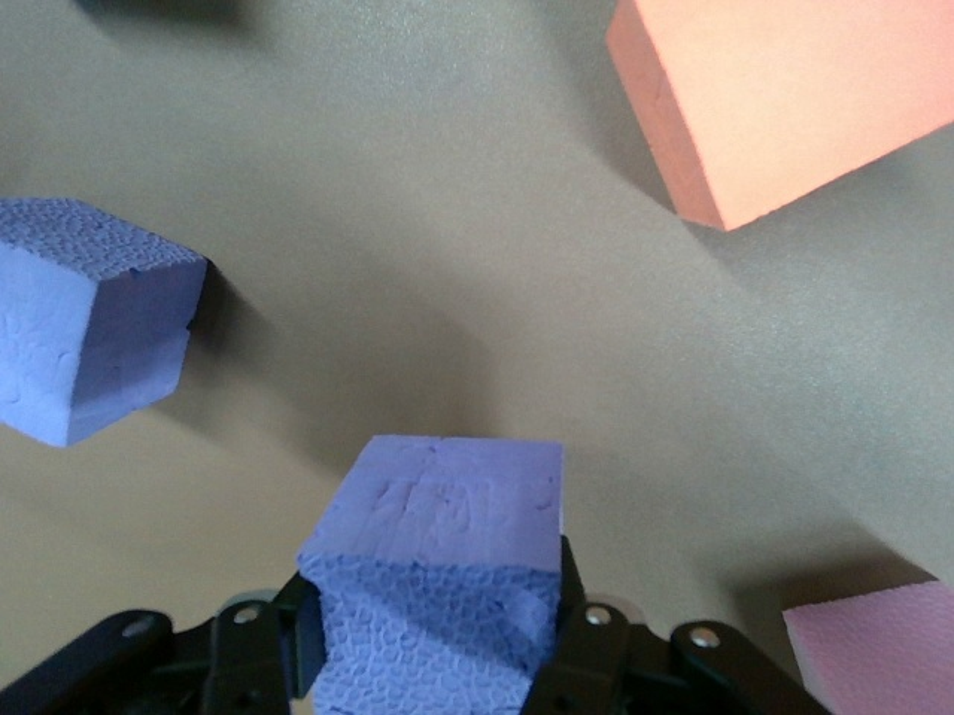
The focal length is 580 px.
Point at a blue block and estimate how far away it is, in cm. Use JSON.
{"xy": [97, 291], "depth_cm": 16.5}
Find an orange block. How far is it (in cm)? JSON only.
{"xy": [763, 100], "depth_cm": 12.9}
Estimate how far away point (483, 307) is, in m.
0.211
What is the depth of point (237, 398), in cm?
23.5
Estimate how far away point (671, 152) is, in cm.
16.0
